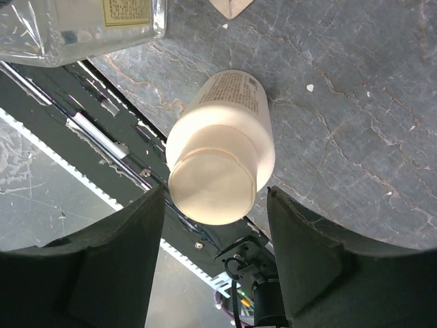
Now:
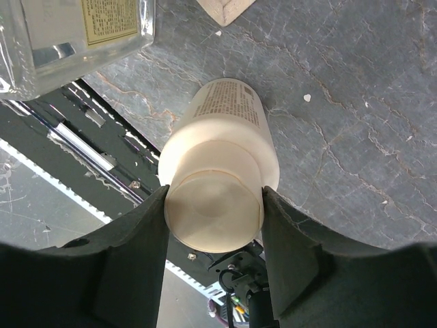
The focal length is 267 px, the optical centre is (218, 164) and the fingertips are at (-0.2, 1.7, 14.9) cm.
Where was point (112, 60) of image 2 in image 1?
[125, 43]
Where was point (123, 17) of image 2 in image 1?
[137, 6]
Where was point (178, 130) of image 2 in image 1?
[184, 115]
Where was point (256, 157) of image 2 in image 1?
[253, 141]
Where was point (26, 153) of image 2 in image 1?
[46, 141]
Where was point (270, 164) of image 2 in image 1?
[266, 147]
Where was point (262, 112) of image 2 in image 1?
[265, 101]
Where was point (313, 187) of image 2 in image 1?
[317, 177]
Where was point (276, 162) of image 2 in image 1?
[272, 146]
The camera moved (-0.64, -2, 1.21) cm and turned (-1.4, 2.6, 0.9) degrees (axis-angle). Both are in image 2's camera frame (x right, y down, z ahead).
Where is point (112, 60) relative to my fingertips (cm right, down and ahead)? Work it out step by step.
Match in image 1: (125, 43)
Lens distortion: small
Without the rotation = (125, 43) rotated by (1.4, -2.6, -0.9) degrees = (108, 34)
Shift in y = 34 - 60 = -26 px
Pixels from centre = 34 - 164 = -130 px
Depth = (focal length · move down - pixels from centre · move ahead) / shift = (267 · (-2) - (-130) · 1.21) / (-26) = (-534 - (-157.3)) / (-26) = -376.7 / (-26) = 14.5 cm
Right of the camera = (x - centre x) · depth / focal length = (112 - 218) · 14.5 / 267 = -5.8 cm
Down from the camera = (y - centre y) · depth / focal length = (60 - 164) · 14.5 / 267 = -5.6 cm
Offset = (right, down, depth) - fingertips = (-5.8, -5.6, 14.5) - (-0.2, 1.7, 14.9) = (-5.6, -7.3, -0.4) cm
Between the fingers? no
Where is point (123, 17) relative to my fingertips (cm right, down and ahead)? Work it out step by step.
Match in image 1: (137, 6)
Lens distortion: small
Without the rotation = (137, 6) rotated by (1.4, -2.6, -0.9) degrees = (120, -4)
Shift in y = -4 - 17 = -21 px
Pixels from centre = -4 - 164 = -168 px
Depth = (focal length · move down - pixels from centre · move ahead) / shift = (267 · (-2) - (-168) · 1.21) / (-21) = (-534 - (-203.28)) / (-21) = -330.72 / (-21) = 15.7 cm
Right of the camera = (x - centre x) · depth / focal length = (123 - 218) · 15.7 / 267 = -5.6 cm
Down from the camera = (y - centre y) · depth / focal length = (17 - 164) · 15.7 / 267 = -8.6 cm
Offset = (right, down, depth) - fingertips = (-5.6, -8.6, 15.7) - (-0.2, 1.7, 14.9) = (-5.4, -10.3, 0.8) cm
Between the fingers? no
